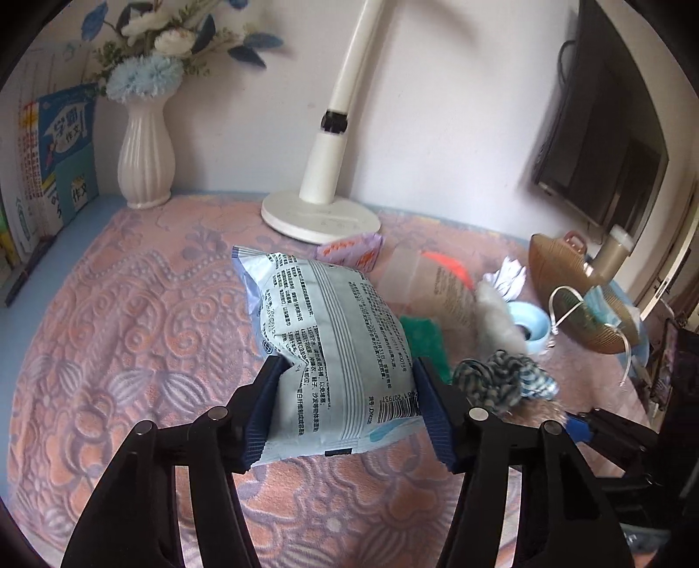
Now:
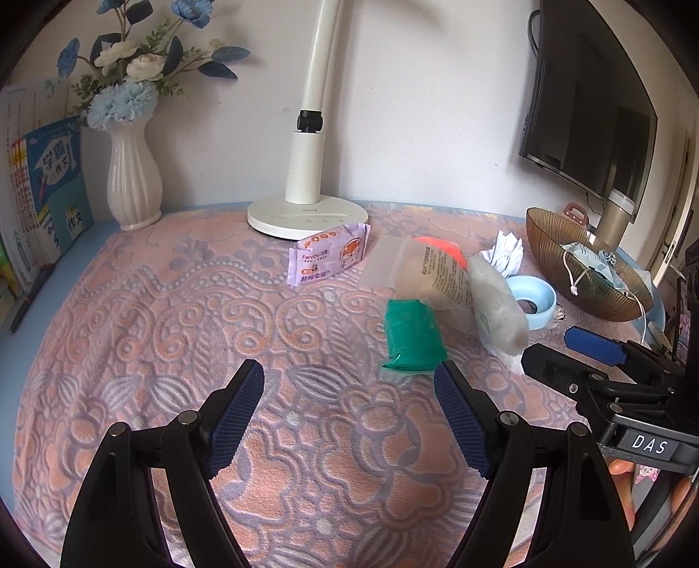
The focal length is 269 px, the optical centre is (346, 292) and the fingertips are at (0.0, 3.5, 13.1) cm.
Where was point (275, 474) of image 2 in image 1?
[289, 475]
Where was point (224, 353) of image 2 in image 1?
[239, 354]
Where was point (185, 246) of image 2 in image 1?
[198, 235]
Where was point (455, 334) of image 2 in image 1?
[458, 354]
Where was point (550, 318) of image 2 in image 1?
[542, 345]
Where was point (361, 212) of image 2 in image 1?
[373, 219]
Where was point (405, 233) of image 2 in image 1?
[415, 246]
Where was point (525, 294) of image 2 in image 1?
[521, 319]
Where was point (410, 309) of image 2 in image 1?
[422, 328]
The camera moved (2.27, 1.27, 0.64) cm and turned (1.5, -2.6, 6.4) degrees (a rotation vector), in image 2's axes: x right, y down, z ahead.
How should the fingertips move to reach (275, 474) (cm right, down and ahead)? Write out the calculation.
In image 1: (289, 475)
Lens distortion: too large to triangulate
Depth: about 11.3 cm
Right of the camera: about -3.7 cm
Down from the camera: about 9.5 cm
From the fingertips = (right, down, depth) - fingertips = (-3.7, 9.5, 11.3) - (0.0, 3.5, 13.1) = (-3.7, 6.0, -1.8) cm
If I closed now, would that point be between the fingertips? no
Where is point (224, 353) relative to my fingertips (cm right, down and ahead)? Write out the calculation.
In image 1: (239, 354)
Lens distortion: too large to triangulate
Depth: about 16.7 cm
Right of the camera: about -8.3 cm
Down from the camera: about 4.2 cm
From the fingertips = (right, down, depth) - fingertips = (-8.3, 4.2, 16.7) - (0.0, 3.5, 13.1) = (-8.3, 0.7, 3.6) cm
If I closed now, would that point be between the fingertips? no
